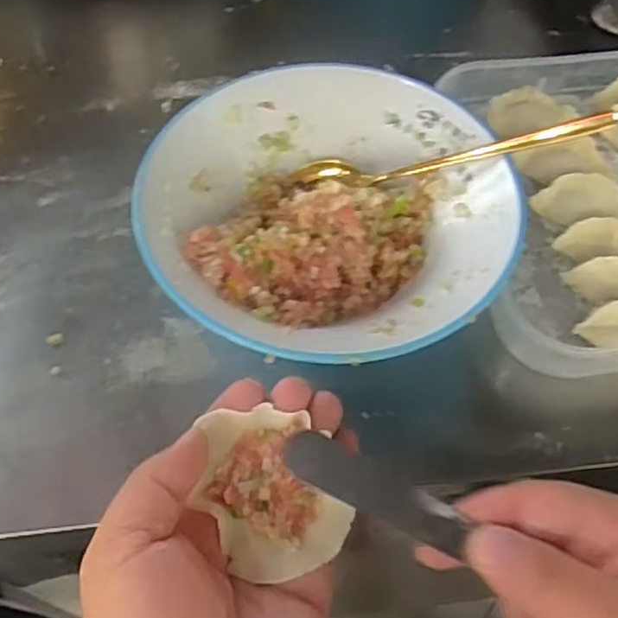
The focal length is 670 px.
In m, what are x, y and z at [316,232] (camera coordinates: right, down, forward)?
(0.004, -0.041, 0.356)

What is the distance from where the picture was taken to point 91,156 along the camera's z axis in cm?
44.8

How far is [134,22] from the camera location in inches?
23.47

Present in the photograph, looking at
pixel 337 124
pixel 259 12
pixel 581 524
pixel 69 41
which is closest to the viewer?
pixel 581 524

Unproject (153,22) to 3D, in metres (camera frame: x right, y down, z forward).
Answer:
(-0.140, -0.258, 0.601)

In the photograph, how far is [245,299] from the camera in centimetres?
33.2

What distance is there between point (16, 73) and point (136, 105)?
4.02 inches

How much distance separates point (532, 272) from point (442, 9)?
40.8 centimetres

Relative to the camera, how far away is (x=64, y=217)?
1.385 ft

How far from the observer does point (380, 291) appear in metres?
0.363

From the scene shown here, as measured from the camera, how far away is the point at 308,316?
0.335 metres

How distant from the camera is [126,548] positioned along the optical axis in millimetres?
239

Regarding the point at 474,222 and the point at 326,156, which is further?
the point at 326,156

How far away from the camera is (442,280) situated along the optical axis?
34.6 centimetres

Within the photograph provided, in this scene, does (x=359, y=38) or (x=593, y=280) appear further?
(x=359, y=38)

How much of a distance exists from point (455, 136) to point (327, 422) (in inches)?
7.65

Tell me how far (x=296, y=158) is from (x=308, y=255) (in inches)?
3.49

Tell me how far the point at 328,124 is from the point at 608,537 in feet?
0.912

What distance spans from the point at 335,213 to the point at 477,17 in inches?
17.23

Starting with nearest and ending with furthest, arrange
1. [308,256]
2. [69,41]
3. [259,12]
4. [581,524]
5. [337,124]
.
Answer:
[581,524] → [308,256] → [337,124] → [69,41] → [259,12]

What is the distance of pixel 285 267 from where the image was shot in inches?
13.62

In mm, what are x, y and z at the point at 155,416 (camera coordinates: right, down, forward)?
(-81, 56, 354)

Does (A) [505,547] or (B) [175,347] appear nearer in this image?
(A) [505,547]
